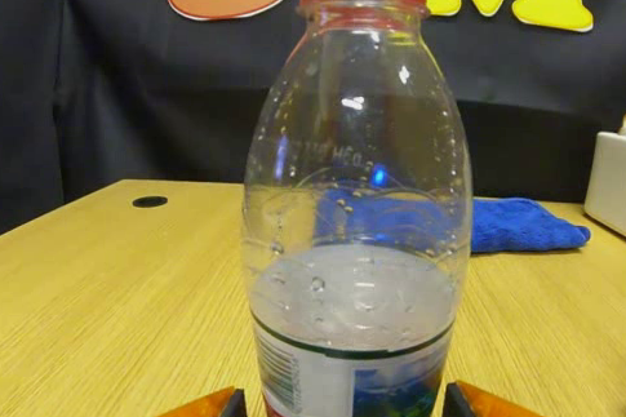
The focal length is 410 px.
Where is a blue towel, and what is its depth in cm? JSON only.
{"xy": [516, 227], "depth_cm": 43.4}
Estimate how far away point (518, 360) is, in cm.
23.8
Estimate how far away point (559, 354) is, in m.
0.24
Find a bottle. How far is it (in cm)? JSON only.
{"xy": [356, 165], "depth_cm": 8.2}
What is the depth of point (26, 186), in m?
0.59
